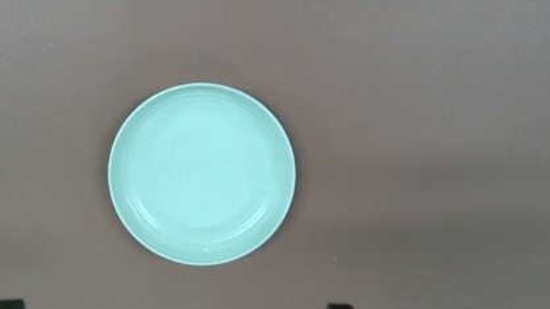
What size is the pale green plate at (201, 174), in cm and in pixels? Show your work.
True size ≈ 19.9 cm
Edges: (108, 174), (295, 174)
Size in the image = 295 - 108 = 187 px
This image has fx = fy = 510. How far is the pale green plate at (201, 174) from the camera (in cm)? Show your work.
Distance = focal length · true size / size in the image = 510 · 19.9 / 187 = 54.3 cm
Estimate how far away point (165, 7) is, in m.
0.538
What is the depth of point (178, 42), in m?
0.544
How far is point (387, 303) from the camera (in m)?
0.584
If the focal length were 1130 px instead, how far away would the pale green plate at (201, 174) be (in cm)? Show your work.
Distance = focal length · true size / size in the image = 1130 · 19.9 / 187 = 120.3 cm
